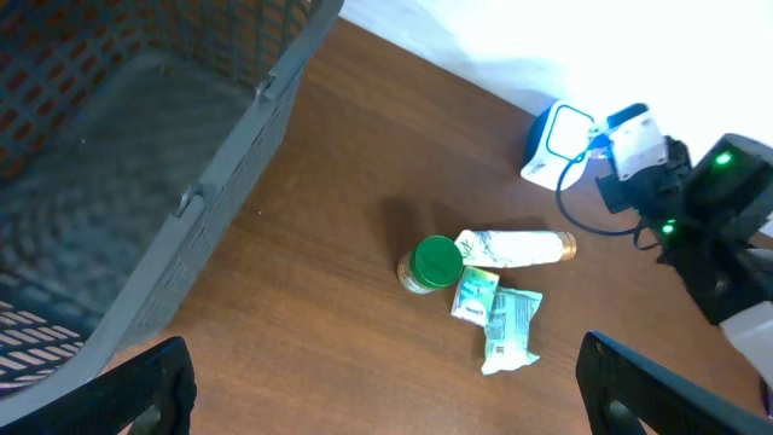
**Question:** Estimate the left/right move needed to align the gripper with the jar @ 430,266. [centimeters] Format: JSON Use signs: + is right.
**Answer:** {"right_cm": 5.3}

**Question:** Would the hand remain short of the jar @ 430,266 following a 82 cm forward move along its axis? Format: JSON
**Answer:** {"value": false}

